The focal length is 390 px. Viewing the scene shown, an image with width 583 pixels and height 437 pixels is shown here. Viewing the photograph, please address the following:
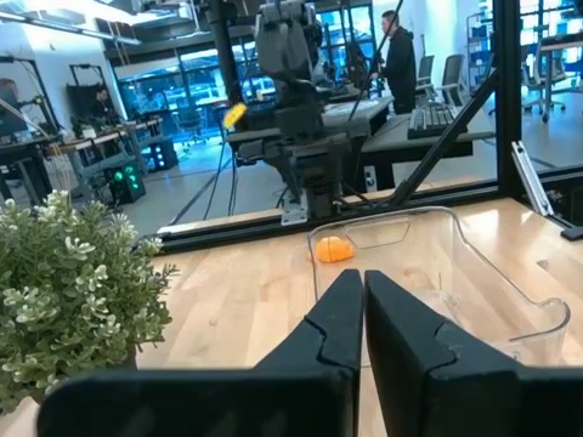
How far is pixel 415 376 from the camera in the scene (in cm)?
6.2

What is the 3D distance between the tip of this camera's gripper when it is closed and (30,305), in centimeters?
24.7

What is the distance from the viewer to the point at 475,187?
0.758 meters

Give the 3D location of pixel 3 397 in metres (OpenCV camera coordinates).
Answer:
(-0.187, 0.117, 0.273)

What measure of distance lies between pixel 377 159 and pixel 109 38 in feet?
15.985

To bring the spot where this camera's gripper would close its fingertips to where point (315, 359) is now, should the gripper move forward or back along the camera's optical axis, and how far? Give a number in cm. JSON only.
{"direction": "back", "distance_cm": 4.8}

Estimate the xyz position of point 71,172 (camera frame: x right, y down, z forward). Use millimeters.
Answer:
(-2286, -475, 4320)

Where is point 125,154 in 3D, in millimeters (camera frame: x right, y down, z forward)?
(-1962, -761, 4892)

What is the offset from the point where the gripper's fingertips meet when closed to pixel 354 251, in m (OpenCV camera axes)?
(0.080, 0.033, 0.508)

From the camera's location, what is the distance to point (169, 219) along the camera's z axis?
384.1 cm

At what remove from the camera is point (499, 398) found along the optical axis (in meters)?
0.038

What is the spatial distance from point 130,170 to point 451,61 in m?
4.126

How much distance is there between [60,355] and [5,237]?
95 mm

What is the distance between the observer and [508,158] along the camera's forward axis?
2.280 feet

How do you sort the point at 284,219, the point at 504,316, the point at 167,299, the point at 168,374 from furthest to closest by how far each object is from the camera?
the point at 284,219 → the point at 167,299 → the point at 504,316 → the point at 168,374

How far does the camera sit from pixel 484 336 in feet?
1.249

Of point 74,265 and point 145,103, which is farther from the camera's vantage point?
point 145,103

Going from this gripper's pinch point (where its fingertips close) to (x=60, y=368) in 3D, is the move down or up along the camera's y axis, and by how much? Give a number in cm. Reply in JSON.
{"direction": "down", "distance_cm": 8.5}

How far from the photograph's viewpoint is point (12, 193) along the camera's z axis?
387.0cm

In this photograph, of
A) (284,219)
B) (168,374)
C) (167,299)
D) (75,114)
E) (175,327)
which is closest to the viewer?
(168,374)

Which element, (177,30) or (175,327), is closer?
(175,327)

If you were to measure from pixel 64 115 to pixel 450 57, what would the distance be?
14.870 feet

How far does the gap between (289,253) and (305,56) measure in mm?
324

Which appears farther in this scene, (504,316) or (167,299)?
(167,299)

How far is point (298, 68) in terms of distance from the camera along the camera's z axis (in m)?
0.474

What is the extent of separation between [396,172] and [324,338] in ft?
3.486

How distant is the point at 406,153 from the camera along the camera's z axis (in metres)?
1.050
